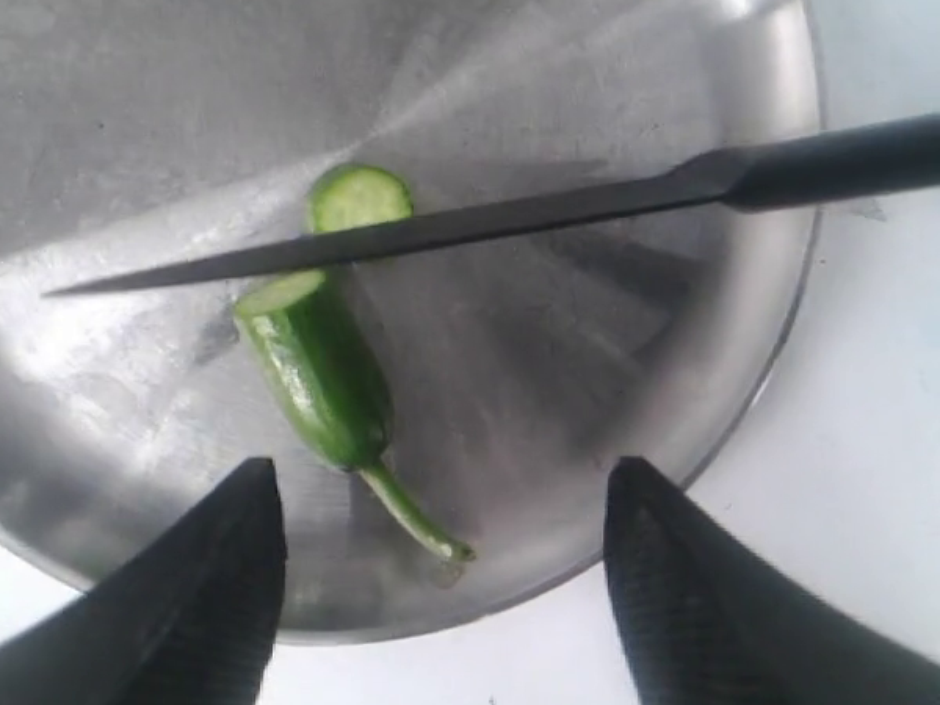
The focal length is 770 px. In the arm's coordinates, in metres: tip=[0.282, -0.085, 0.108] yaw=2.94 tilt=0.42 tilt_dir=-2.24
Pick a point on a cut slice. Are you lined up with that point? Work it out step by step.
Cut slice: at (357, 198)
Going straight down, the gripper lands at: (387, 443)
Offset right in the image ≈ -0.006 m
Offset up in the image ≈ 0.061 m
Image right, in the arm's axes = (cos(yaw), sin(yaw)) = (cos(2.94), sin(2.94)) = (-0.980, 0.200)
Image up, in the arm's axes = (-sin(yaw), cos(yaw)) = (-0.200, -0.980)
Move = offset right · image right + offset up · image up = -0.006 · (-0.980, 0.200) + 0.061 · (-0.200, -0.980) = (-0.006, -0.061) m
New position = tip + move = (0.282, -0.085) + (-0.006, -0.061) = (0.276, -0.146) m
Length of the move = √((-0.006)² + (-0.061)²) = 0.061 m
Lined up (within 0.02 m)? 0.061 ≥ 0.02, so no
